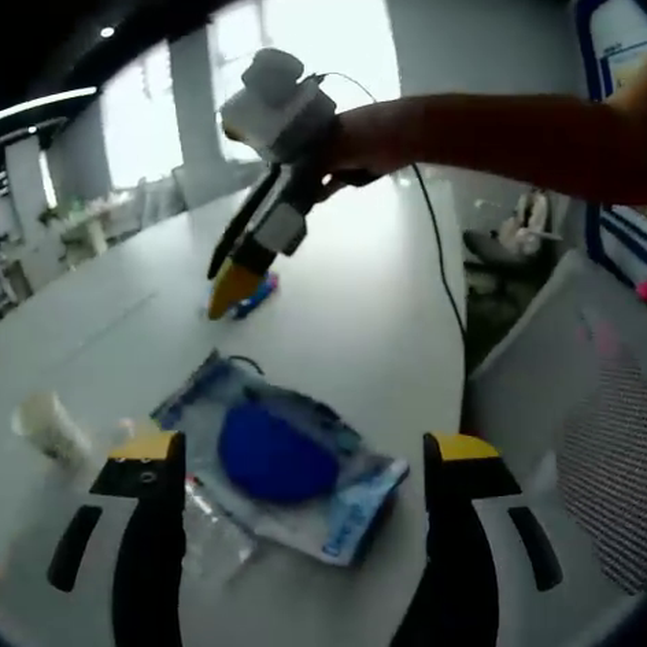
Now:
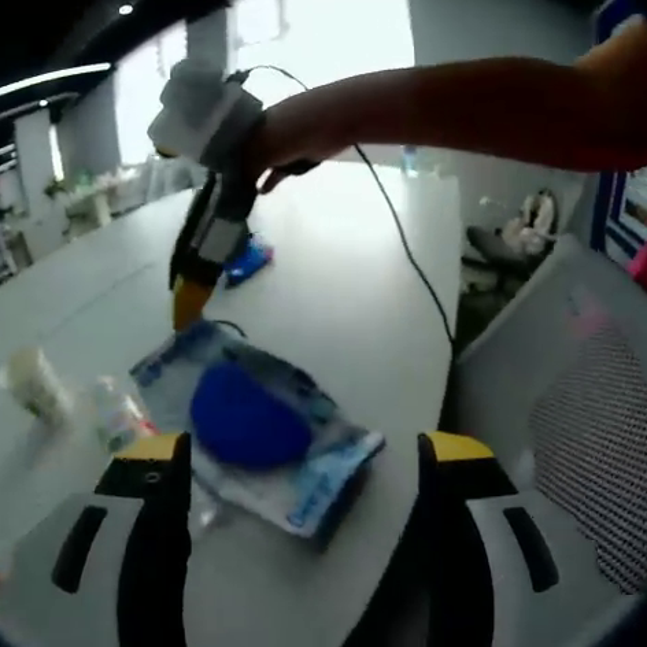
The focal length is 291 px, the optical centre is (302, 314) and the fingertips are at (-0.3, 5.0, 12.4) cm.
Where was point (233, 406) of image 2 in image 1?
[260, 443]
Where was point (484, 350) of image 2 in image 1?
[498, 366]
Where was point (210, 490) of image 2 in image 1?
[245, 527]
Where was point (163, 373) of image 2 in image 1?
[185, 414]
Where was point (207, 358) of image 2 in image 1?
[228, 397]
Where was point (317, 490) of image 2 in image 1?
[348, 520]
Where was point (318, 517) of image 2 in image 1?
[353, 545]
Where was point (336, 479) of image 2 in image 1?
[367, 508]
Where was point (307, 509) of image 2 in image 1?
[341, 539]
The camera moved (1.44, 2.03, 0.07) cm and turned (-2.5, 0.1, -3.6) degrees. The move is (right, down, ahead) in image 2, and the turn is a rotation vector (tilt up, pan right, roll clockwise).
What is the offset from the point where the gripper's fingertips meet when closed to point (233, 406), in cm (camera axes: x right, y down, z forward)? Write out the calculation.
In image 1: (260, 443)
Lens distortion: too large to triangulate
Depth by eye ≈ 22.9 cm
Right of the camera ≈ -5.7 cm
Down from the camera ≈ 7.6 cm
From the fingertips = (right, down, depth) - fingertips = (-5.7, 7.6, 22.9) - (-0.3, 5.0, 12.4) = (-5.4, 2.6, 10.5) cm
Would the fingertips close on that exact spot? no
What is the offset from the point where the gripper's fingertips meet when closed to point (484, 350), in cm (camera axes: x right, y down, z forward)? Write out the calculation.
In image 1: (498, 366)
Lens distortion: too large to triangulate
Depth by eye ≈ 24.7 cm
Right of the camera ≈ 18.1 cm
Down from the camera ≈ 3.5 cm
From the fingertips = (right, down, depth) - fingertips = (18.1, 3.5, 24.7) - (-0.3, 5.0, 12.4) = (18.4, -1.5, 12.3) cm
Would the fingertips close on that exact spot? no
